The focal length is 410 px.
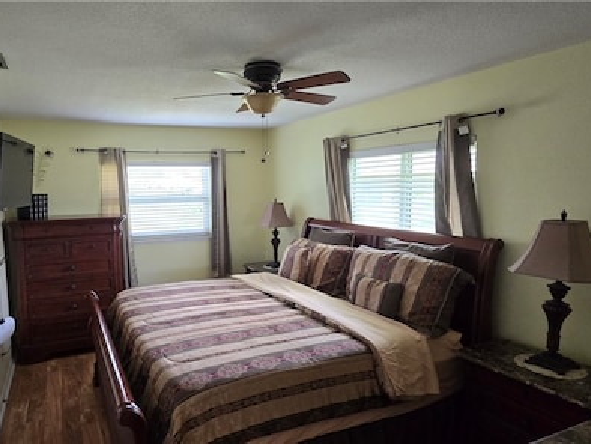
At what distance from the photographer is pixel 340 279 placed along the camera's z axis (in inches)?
127

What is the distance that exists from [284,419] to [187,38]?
1811 mm

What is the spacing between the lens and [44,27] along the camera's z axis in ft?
5.14

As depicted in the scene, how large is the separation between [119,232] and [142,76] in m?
1.89

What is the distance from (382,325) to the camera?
250cm

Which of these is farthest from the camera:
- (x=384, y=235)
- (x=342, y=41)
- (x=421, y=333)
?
(x=384, y=235)

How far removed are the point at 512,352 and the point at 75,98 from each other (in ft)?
10.8

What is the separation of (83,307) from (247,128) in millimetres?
2716

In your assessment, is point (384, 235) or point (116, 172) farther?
point (116, 172)

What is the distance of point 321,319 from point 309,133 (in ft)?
7.57

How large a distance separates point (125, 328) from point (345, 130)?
257cm

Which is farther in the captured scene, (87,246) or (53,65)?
(87,246)

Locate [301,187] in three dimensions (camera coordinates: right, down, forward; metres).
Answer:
(0.04, -0.38, 4.51)

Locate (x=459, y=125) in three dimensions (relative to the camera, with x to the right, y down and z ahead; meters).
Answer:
(1.04, -0.63, 2.88)

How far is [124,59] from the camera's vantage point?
203 cm

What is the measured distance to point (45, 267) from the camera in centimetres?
337

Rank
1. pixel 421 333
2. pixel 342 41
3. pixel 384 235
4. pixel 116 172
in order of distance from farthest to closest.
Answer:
pixel 116 172, pixel 384 235, pixel 421 333, pixel 342 41

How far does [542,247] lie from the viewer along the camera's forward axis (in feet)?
7.22

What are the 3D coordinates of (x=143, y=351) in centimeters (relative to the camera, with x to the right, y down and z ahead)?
(-83, 71, 210)

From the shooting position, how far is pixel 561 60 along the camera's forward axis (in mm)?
2420

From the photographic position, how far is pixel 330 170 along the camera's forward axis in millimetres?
3936

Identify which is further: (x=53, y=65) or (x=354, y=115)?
(x=354, y=115)

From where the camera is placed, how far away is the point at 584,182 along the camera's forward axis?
239cm
